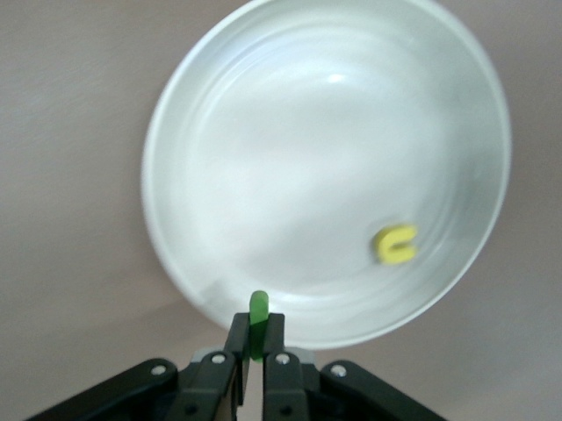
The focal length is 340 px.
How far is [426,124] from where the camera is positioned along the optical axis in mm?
193

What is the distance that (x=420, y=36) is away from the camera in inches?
6.59

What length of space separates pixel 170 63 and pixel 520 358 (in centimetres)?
32.8

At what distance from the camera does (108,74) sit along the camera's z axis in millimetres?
170

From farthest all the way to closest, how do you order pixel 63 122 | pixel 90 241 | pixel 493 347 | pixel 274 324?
pixel 493 347 > pixel 90 241 > pixel 63 122 > pixel 274 324

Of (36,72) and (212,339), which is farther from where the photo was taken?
(212,339)

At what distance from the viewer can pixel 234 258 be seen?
0.20 m

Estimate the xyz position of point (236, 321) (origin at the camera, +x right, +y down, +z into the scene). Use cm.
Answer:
(-2.1, 4.8, 15.0)

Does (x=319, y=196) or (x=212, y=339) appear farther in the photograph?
(x=212, y=339)

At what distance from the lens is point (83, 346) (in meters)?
0.21

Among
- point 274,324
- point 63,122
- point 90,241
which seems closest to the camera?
point 274,324

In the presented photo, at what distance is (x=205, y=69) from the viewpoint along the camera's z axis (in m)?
0.16

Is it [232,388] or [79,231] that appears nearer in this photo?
[232,388]

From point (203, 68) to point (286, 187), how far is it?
76 millimetres

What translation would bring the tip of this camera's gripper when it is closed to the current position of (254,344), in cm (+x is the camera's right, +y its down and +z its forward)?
(-0.2, -0.2, -1.6)

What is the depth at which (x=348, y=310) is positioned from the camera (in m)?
0.22

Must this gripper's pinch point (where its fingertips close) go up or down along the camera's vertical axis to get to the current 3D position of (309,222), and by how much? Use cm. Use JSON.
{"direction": "up", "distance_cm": 5.3}

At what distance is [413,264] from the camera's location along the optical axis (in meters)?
0.22

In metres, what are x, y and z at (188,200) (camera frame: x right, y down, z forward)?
(-0.052, -0.006, 0.185)

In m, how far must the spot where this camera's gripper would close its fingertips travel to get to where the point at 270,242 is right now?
0.06

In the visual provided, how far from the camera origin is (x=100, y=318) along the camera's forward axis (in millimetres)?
209

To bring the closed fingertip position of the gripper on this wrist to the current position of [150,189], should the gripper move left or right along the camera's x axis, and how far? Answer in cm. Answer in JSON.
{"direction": "left", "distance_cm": 5.5}

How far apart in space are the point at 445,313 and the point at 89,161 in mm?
252

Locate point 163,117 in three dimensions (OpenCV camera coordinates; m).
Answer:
(-0.057, -0.045, 0.161)

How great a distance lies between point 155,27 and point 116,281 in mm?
143

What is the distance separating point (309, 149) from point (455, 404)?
0.24 metres

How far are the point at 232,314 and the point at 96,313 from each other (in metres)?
0.09
